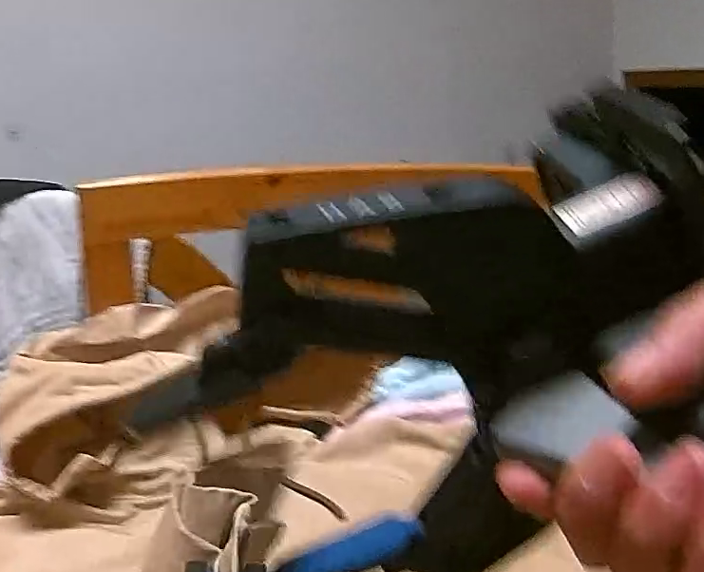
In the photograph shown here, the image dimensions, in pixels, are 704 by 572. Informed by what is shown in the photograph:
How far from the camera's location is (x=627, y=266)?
17.8 cm

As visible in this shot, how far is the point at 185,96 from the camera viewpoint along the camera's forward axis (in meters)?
2.141

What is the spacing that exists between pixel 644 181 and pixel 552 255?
1.53 inches

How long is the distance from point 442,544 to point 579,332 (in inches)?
2.83

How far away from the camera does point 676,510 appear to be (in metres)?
0.139

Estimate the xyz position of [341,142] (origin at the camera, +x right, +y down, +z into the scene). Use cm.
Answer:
(-2.6, -49.3, 238.3)

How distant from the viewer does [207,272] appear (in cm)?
102.8

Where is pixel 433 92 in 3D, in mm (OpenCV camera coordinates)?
(312, -710, 2509)

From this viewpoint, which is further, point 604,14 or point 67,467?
point 604,14

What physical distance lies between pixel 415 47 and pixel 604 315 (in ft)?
8.025

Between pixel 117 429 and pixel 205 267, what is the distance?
58.6 centimetres

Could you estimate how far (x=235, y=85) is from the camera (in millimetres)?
2202

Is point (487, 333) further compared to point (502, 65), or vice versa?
point (502, 65)

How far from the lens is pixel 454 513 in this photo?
0.191 metres

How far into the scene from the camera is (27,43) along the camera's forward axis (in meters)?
1.905

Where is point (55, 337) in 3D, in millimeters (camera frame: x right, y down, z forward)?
(-225, 36, 503)

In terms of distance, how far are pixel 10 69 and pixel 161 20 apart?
19.40 inches

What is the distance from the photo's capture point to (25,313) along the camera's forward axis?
0.879 metres

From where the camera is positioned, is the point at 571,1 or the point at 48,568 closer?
the point at 48,568

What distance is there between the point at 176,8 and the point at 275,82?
0.405m

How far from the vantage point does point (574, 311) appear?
0.181 m

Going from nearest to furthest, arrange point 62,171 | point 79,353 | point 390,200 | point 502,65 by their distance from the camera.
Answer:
1. point 390,200
2. point 79,353
3. point 62,171
4. point 502,65

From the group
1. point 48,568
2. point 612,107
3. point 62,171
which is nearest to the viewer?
point 612,107
